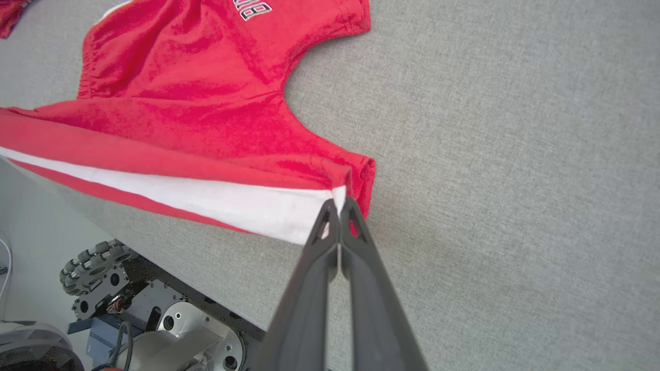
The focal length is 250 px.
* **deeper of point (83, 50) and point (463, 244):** Point (83, 50).
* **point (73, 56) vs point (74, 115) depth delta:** 6.1 cm.
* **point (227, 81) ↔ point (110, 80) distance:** 12.8 cm.
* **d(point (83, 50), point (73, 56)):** 6.9 cm.
